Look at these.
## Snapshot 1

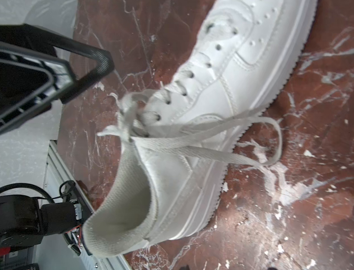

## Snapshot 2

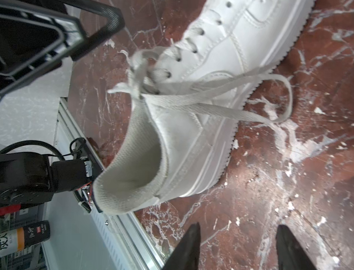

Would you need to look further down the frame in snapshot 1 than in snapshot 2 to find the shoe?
yes
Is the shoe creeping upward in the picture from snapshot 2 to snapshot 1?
no
